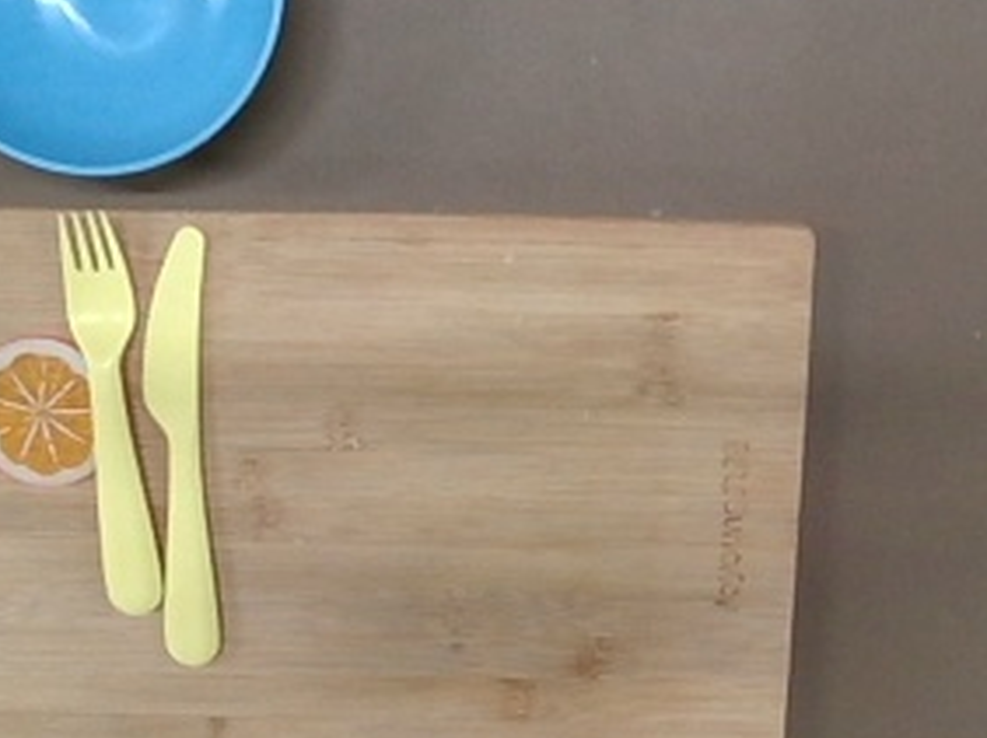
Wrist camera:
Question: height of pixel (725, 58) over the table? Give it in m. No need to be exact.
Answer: 0.00

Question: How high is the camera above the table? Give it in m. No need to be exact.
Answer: 0.52

